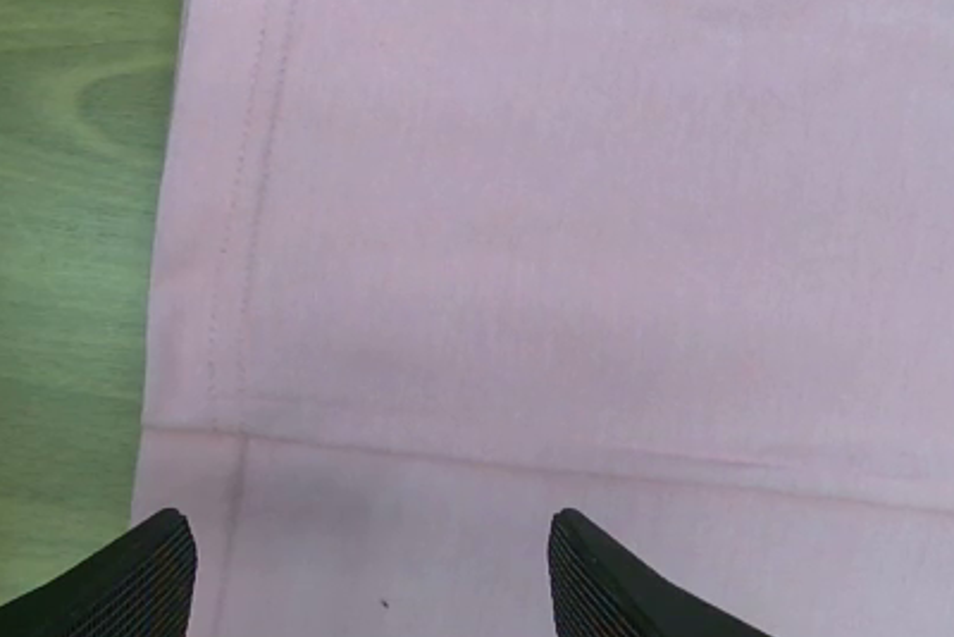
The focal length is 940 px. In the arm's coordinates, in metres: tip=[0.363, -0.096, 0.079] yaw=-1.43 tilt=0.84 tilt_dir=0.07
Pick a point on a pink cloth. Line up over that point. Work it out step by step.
Pink cloth: pixel (697, 208)
Spot straight below the gripper: (356, 474)
Offset right in the image ≈ 0.080 m
Offset up in the image ≈ 0.061 m
Image right, in the arm's axes = (cos(yaw), sin(yaw)) = (cos(-1.43), sin(-1.43)) = (0.140, -0.990)
Image up, in the arm's axes = (-sin(yaw), cos(yaw)) = (0.990, 0.140)
Move = offset right × image right + offset up × image up = 0.080 × (0.140, -0.990) + 0.061 × (0.990, 0.140) = (0.072, -0.071) m
Target = tip + move = (0.363, -0.096) + (0.072, -0.071) = (0.435, -0.167) m
Length of the move = √(0.072² + (-0.071)²) = 0.101 m
Lined up already (within 0.02 m)? 0.101 ≥ 0.02, so no
